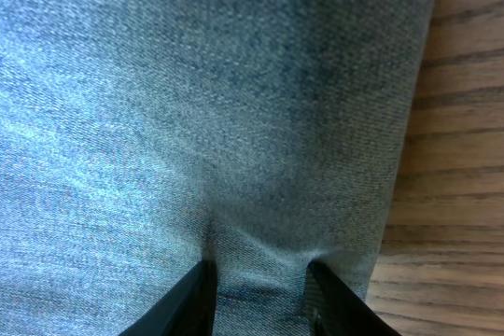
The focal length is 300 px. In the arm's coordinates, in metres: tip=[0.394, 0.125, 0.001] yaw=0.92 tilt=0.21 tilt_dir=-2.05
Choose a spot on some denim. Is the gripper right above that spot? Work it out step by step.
Denim: at (184, 125)
Going straight down, the gripper lands at: (260, 272)
Offset right in the picture ≈ -0.021 m
Offset up in the picture ≈ 0.047 m
Picture right, in the arm's axes = (cos(yaw), sin(yaw)) = (cos(0.92), sin(0.92)) = (0.606, 0.796)
Picture up, in the arm's axes = (-sin(yaw), cos(yaw)) = (-0.796, 0.606)
Move = offset right × picture right + offset up × picture up = -0.021 × (0.606, 0.796) + 0.047 × (-0.796, 0.606) = (-0.050, 0.012) m
Target = tip + move = (0.394, 0.125) + (-0.050, 0.012) = (0.344, 0.137) m
Length of the move = √((-0.050)² + 0.012²) = 0.051 m
Lined up (within 0.02 m)? 0.051 ≥ 0.02, so no
